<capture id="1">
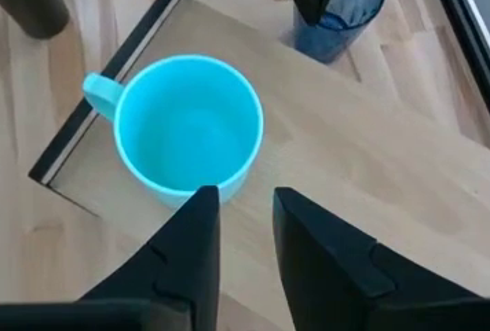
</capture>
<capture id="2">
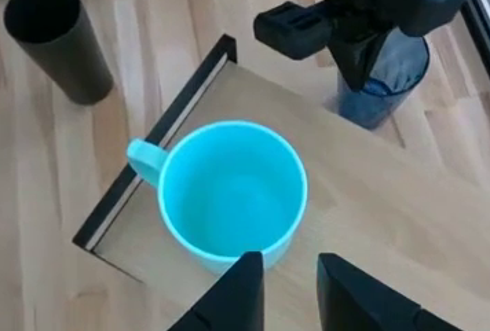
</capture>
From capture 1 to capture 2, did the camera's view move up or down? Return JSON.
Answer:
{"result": "up"}
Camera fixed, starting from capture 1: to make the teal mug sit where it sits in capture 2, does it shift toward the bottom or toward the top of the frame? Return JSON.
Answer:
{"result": "toward the bottom"}
